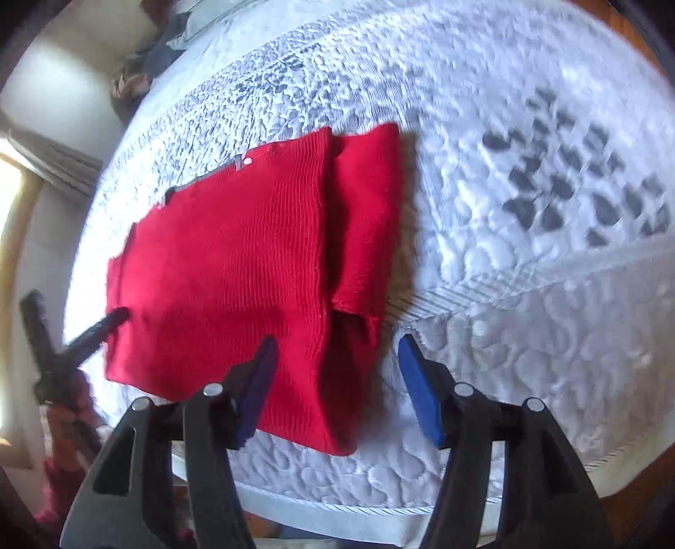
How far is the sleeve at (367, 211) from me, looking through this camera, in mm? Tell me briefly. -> Approximately 169 mm.
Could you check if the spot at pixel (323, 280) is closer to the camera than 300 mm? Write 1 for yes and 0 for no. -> 1
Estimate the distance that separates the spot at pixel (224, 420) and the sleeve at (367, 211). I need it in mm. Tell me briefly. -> roughly 148 mm
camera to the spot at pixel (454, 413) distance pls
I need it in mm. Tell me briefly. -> 61 mm or so.
